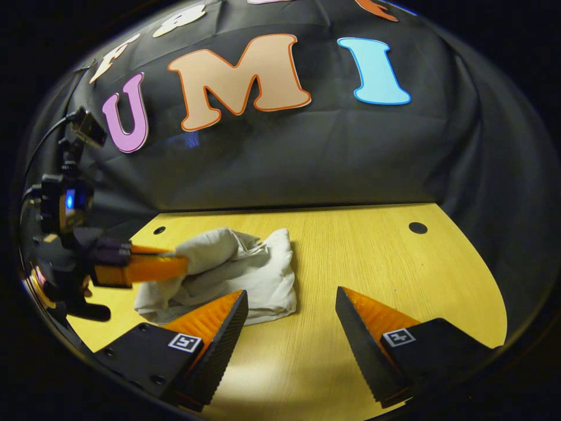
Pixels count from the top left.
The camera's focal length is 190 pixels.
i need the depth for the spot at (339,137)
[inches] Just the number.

16.5

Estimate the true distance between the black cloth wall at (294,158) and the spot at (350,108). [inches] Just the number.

8.3

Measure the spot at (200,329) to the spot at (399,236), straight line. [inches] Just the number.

17.9

